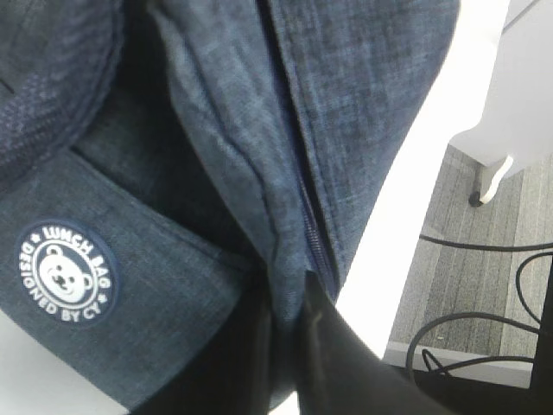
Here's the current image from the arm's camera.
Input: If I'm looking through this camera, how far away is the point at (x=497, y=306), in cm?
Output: 134.1
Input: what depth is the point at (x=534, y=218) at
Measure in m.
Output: 1.613
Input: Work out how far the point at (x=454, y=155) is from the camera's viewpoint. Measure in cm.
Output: 158.8
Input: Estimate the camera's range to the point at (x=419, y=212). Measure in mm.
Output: 315
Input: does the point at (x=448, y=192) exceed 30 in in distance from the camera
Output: yes
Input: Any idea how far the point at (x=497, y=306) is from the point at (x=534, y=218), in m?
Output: 0.468
